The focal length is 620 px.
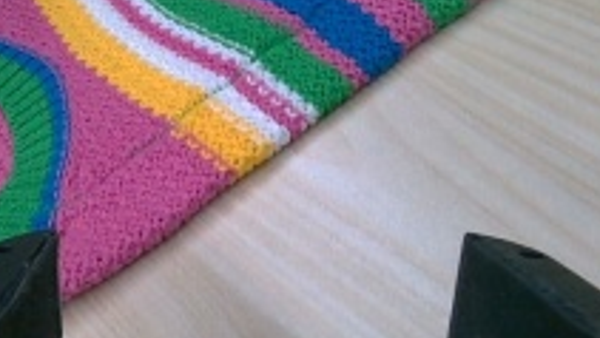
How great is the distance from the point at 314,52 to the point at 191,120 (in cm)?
4.3

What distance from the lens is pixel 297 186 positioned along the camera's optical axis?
0.580ft

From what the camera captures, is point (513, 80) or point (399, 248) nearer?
point (399, 248)

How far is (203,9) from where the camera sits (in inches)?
8.31

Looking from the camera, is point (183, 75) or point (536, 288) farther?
point (183, 75)

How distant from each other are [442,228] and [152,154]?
8.2cm

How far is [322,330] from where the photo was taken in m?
0.152

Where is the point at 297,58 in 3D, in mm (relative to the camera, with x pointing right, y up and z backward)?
(-2, 33, -194)

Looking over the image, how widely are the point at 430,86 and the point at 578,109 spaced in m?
0.038

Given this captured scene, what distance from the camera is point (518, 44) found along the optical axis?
0.196 meters

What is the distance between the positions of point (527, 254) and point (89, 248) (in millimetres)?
113

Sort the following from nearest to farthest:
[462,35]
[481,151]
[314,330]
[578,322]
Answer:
[578,322]
[314,330]
[481,151]
[462,35]

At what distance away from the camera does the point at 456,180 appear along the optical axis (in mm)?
172

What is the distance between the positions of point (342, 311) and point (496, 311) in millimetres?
68

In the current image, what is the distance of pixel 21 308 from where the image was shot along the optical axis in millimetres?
73

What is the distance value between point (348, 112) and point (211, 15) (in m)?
0.058

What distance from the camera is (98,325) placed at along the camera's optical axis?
158mm

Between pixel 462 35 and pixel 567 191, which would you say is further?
pixel 462 35

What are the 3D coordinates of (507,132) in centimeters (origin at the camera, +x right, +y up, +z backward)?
(5.5, 0.9, -17.9)

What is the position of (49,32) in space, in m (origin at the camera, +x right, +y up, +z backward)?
(-0.091, 0.050, -0.217)

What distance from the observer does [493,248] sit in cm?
9.4

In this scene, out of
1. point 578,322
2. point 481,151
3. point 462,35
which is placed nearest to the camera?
point 578,322

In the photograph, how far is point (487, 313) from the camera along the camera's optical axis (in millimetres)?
93
